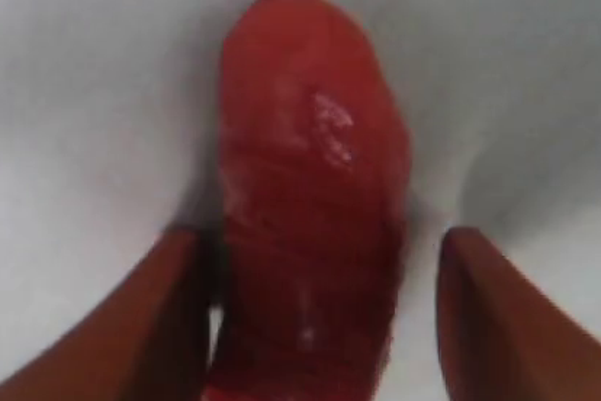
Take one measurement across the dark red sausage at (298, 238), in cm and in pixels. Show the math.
Physical span ≈ 2.8 cm
Opposite edges: (223, 233), (404, 246)
Span in pixels = √((404 − 223)² + (246 − 233)²) = 181 px
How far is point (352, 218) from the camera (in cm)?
10.1
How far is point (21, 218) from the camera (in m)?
0.119
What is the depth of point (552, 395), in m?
0.076
